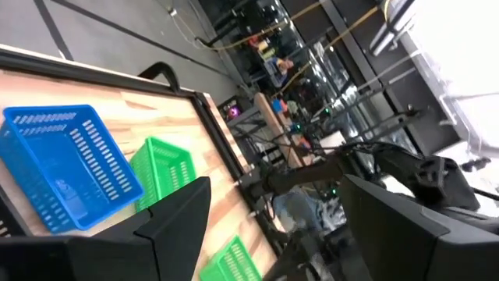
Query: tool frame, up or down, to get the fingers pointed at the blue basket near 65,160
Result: down
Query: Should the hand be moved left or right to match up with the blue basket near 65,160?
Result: left
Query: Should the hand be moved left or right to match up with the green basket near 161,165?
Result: left
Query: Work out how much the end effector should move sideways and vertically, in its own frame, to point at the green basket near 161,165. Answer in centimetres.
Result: 19.3 centimetres left and 16.0 centimetres down
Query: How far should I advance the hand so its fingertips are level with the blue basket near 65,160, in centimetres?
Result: ~21.7 centimetres
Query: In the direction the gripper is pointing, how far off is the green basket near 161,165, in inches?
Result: ~14.3 inches
